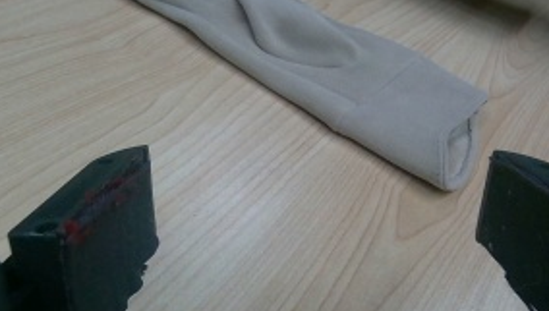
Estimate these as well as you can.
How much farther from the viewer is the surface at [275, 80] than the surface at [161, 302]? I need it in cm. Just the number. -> 8.8
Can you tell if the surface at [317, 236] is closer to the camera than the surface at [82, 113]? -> Yes
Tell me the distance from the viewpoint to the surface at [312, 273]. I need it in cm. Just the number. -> 15.0
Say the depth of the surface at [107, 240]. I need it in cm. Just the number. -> 7.6
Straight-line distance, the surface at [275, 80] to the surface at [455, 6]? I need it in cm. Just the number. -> 18.5
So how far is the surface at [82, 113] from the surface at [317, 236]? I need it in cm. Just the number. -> 12.1
